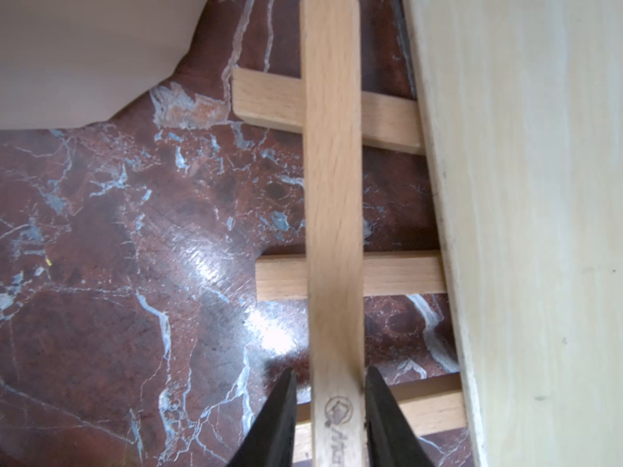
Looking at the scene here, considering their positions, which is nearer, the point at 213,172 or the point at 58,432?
the point at 213,172

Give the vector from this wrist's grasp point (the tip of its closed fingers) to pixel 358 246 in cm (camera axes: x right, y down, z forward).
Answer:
(0.8, -4.6, -1.2)

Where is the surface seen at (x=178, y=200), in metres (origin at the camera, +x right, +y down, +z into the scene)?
(-0.067, -0.016, 0.138)

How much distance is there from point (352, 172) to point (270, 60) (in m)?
0.081

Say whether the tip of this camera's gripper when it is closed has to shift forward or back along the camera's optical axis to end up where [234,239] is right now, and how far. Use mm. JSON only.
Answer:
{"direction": "forward", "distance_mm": 45}

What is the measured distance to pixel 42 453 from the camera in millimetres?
160

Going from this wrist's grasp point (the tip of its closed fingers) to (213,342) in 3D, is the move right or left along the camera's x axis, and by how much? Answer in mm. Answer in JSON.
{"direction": "left", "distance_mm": 61}

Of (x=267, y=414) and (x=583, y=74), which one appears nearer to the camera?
(x=267, y=414)

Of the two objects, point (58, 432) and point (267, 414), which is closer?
point (267, 414)

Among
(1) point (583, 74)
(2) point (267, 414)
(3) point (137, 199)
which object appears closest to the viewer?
(2) point (267, 414)

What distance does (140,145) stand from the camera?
0.437 feet

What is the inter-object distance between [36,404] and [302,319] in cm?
15.2

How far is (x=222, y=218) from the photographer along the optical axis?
139mm

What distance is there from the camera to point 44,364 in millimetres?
151

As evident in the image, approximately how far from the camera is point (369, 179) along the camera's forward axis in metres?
0.136

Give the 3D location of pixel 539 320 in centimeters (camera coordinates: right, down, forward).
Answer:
(9.7, 3.5, 10.4)

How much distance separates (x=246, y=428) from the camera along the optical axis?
6.24 inches

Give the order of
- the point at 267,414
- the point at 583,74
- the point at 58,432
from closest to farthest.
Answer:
1. the point at 267,414
2. the point at 583,74
3. the point at 58,432

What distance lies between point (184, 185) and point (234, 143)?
3.2 centimetres

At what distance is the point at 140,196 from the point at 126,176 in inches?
0.42

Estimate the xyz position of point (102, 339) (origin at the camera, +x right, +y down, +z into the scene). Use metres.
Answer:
(-0.111, 0.053, 0.149)

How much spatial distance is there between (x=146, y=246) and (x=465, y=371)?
0.162 metres

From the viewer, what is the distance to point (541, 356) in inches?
4.16

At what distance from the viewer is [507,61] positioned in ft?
0.318

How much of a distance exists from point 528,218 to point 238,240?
132 millimetres

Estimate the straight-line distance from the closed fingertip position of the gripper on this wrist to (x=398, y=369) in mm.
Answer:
78

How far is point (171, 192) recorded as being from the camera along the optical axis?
0.137 metres
